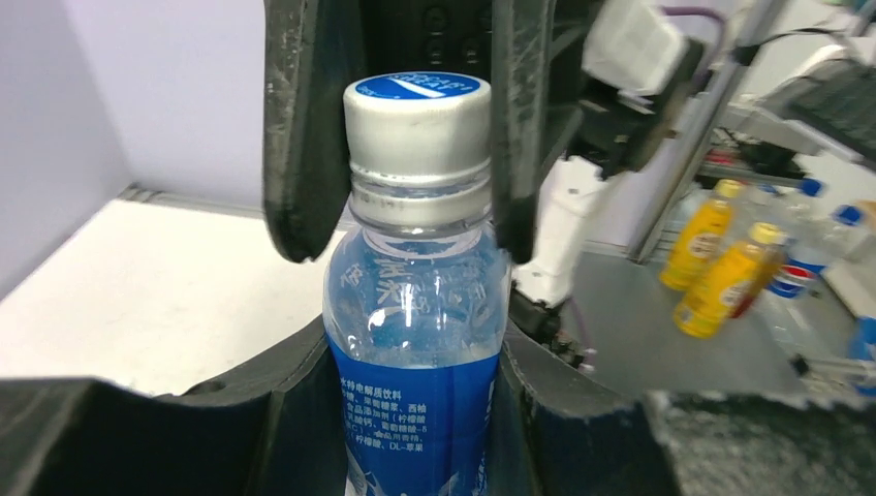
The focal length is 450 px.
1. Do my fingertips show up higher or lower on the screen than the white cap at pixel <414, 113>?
In the 2D image, the fingertips appear lower than the white cap at pixel <414, 113>.
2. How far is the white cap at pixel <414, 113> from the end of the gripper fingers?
8.4 centimeters away.
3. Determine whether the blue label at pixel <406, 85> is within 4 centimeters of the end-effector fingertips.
no
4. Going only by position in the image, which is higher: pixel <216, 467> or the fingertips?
The fingertips are higher in the image.
